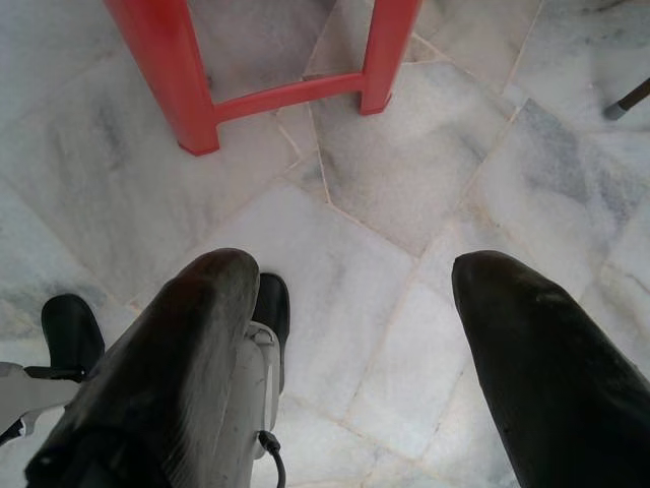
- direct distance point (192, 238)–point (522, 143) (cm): 56.8
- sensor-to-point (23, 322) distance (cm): 60.9
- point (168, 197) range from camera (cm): 62.8
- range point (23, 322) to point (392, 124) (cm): 64.8
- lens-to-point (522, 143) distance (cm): 68.6
